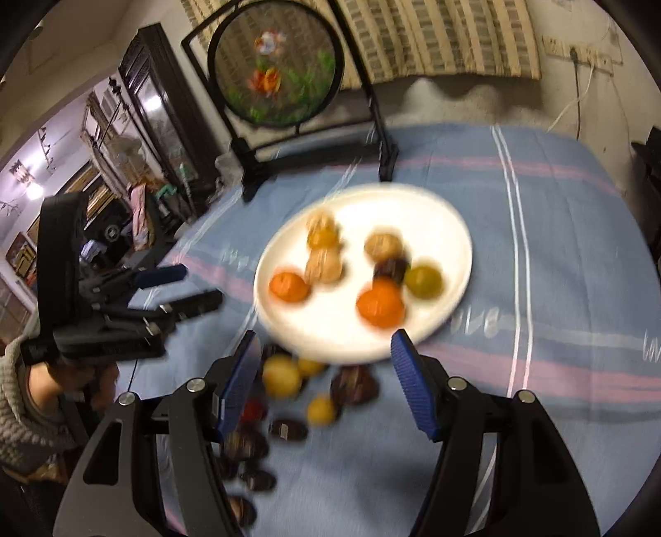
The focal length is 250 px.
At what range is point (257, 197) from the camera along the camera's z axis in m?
0.561

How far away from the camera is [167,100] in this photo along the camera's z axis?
1.061 m

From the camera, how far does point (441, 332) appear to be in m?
0.215

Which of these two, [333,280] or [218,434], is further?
[333,280]

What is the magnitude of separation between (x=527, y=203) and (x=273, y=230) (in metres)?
0.401

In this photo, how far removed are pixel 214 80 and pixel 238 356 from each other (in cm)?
59.0

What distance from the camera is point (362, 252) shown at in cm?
31.8

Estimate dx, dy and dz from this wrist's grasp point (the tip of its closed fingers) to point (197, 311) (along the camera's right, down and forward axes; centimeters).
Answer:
(-9.2, -0.8, 3.0)

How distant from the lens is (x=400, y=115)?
920 millimetres

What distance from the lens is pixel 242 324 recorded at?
316 millimetres

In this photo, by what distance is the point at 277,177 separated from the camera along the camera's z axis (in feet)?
1.977

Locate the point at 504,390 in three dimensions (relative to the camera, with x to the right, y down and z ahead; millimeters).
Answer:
(143, 97, 151)

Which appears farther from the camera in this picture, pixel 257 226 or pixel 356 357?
pixel 257 226

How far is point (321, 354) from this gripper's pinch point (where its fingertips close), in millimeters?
94

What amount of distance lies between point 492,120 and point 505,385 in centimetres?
103.4

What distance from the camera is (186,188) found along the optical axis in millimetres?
1589

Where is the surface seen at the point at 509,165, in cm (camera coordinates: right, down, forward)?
(29.4, -16.9, 30.7)

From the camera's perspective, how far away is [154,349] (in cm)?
11.4

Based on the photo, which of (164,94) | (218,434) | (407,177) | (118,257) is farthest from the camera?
(118,257)

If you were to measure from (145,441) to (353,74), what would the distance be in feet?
3.311

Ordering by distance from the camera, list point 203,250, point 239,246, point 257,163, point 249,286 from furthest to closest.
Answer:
point 257,163 > point 203,250 > point 239,246 > point 249,286

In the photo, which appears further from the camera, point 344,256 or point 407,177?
point 407,177

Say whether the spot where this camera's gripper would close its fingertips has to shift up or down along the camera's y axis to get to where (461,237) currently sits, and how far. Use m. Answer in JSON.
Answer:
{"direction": "up", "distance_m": 0.072}

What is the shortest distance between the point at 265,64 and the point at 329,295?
17.58 inches

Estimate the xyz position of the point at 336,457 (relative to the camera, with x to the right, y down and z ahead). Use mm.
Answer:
(7, 158, 170)

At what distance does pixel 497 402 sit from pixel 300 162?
0.557 m

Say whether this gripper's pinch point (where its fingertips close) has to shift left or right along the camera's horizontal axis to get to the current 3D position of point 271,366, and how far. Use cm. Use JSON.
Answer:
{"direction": "left", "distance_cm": 5.4}
